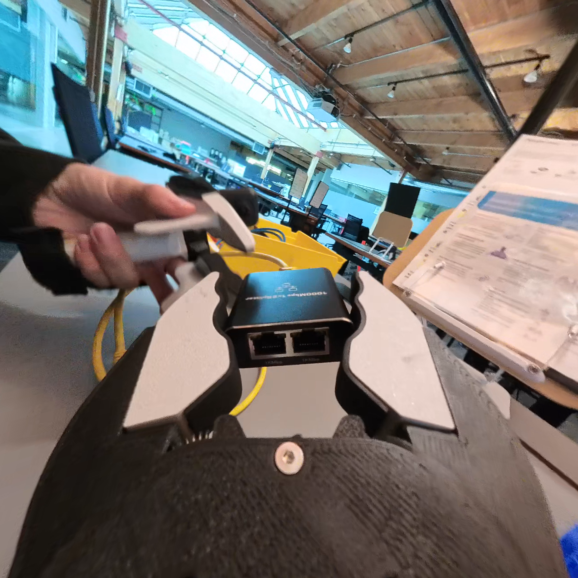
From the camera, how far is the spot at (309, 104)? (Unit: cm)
Approximately 493.1 centimetres.
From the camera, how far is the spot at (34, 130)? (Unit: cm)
Approximately 418.1 centimetres.
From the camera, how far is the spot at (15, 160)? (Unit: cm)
Approximately 17.1 centimetres.
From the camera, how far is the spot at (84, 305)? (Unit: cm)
Approximately 25.5 centimetres.
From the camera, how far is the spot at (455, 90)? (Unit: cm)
Approximately 401.7 centimetres.
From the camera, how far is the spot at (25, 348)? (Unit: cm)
Approximately 18.9 centimetres.
